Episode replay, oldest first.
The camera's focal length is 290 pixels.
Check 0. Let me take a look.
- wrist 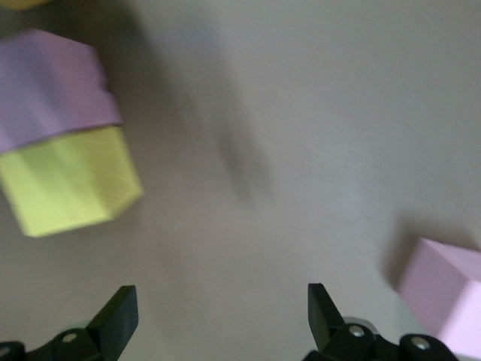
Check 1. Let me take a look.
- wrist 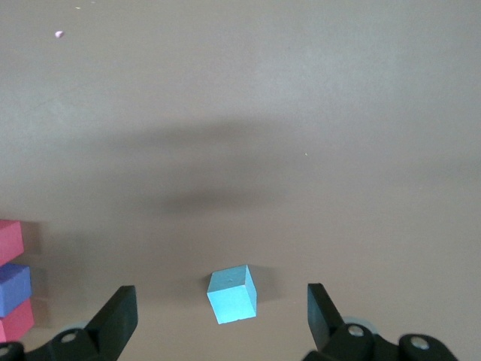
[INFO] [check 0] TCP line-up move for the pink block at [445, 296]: Right: 16.2 cm; down: 3.0 cm
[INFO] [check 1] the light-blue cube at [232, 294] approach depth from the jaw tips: 25.7 cm
